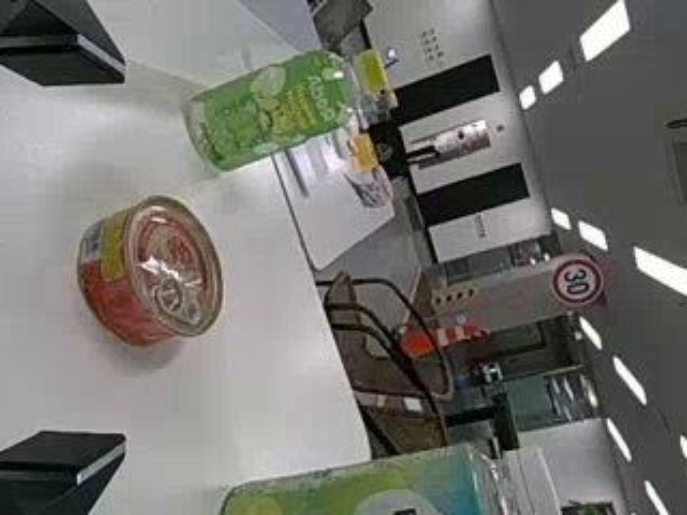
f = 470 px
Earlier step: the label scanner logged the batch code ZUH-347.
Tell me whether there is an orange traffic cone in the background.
Yes, there is.

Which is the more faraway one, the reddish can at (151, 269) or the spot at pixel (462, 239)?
The spot at pixel (462, 239).

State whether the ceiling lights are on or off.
The ceiling lights are on.

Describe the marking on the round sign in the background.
It shows the number 30 inside a red ring on a white background.

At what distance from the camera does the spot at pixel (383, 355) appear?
Roughly 6 feet.

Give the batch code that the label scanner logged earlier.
ZUH-347

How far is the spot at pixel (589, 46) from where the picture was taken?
Roughly 14 feet.

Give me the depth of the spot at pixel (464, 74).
Roughly 25 feet.

